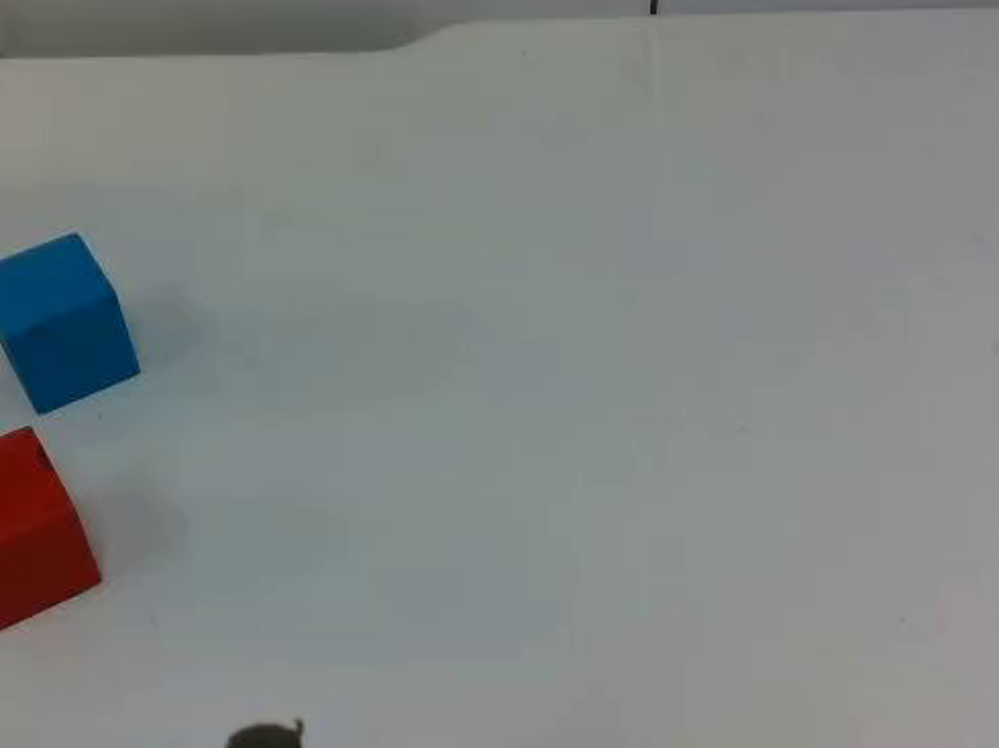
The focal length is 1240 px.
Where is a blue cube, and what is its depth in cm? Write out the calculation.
Location: (47, 296)
Opposite edges: (29, 249), (89, 391)
Apparent size = √((89 - 29)² + (391 - 249)²) = 154 px
Real size ≈ 6.7 cm
Distance from the camera = focal length · real size / apparent size = 1240 · 6.7 / 154 = 53.9 cm
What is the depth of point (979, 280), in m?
0.562
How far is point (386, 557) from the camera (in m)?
0.487
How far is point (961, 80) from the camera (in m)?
0.662
